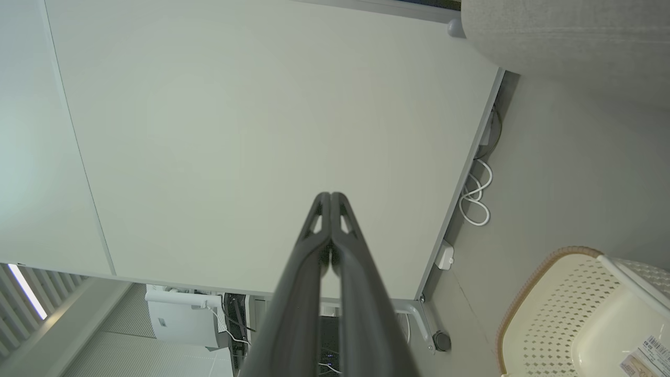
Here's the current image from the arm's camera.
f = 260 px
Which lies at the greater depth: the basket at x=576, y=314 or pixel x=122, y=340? pixel x=122, y=340
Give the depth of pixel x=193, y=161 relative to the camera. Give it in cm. 75 cm
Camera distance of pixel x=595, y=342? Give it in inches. 16 in
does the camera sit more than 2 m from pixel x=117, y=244 no
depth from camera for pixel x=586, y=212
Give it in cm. 47 cm
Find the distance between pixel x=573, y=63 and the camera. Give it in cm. 21 cm
